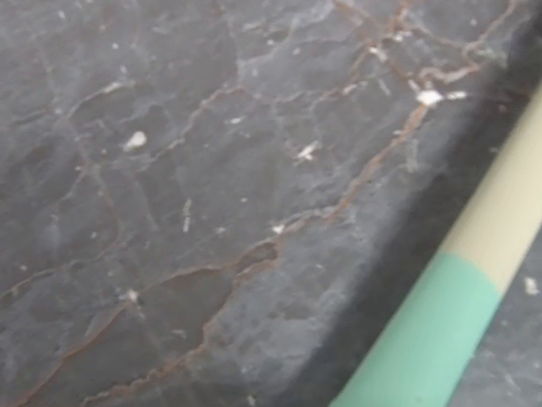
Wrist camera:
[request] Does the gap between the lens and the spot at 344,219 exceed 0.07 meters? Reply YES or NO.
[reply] YES
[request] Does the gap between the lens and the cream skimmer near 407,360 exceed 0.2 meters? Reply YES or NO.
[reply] NO
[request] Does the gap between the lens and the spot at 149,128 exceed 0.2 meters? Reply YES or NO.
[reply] NO
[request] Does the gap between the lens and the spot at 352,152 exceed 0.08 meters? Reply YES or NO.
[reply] YES
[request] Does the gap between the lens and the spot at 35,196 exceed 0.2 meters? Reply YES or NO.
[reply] NO
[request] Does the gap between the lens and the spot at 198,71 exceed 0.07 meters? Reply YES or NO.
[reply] YES
